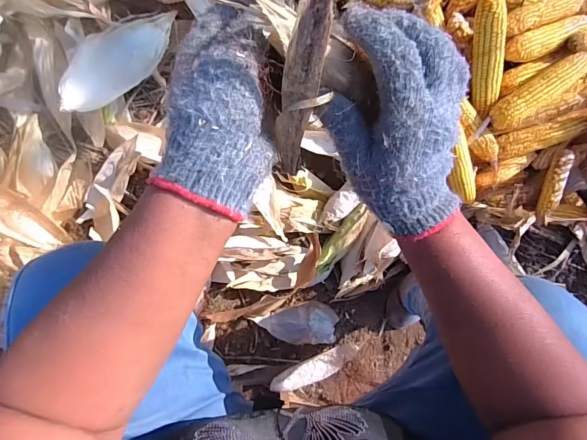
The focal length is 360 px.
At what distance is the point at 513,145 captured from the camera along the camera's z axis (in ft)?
2.358

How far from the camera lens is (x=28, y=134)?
0.657 meters

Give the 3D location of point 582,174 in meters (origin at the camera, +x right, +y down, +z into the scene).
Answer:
(0.630, -0.100, 0.754)

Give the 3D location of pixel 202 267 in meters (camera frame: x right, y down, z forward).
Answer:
(-0.063, 0.034, 0.258)

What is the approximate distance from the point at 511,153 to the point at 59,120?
87.1 cm

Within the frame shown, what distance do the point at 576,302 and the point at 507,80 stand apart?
535 mm

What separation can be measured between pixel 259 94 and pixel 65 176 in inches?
23.78

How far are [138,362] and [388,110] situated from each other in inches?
9.65

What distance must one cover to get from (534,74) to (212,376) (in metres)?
0.777

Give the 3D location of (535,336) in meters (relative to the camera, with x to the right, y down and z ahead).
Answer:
(0.186, 0.090, 0.268)

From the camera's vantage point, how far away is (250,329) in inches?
29.86

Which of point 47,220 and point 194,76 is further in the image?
point 47,220

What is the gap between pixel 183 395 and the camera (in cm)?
37.2

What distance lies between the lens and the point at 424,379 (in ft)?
1.245

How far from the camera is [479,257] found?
283 mm

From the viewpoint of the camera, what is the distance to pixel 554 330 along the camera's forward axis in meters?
0.275

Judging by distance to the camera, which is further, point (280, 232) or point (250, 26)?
point (280, 232)

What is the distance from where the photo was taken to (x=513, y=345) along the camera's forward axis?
26.7cm

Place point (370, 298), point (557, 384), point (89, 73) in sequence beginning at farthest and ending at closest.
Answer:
point (370, 298)
point (89, 73)
point (557, 384)

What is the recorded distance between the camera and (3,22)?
665mm

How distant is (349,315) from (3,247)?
0.642 m

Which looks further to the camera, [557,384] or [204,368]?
[204,368]

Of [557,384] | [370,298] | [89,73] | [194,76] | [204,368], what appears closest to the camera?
[194,76]
